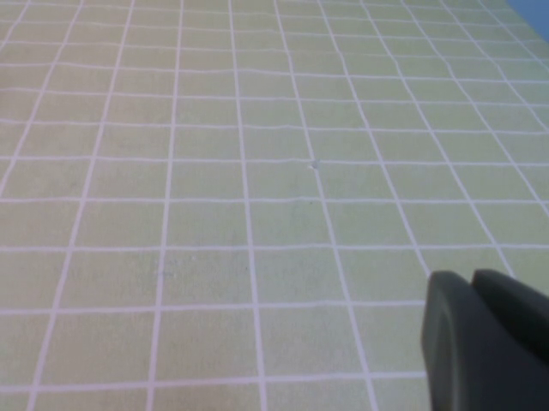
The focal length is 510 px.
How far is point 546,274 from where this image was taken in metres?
0.300
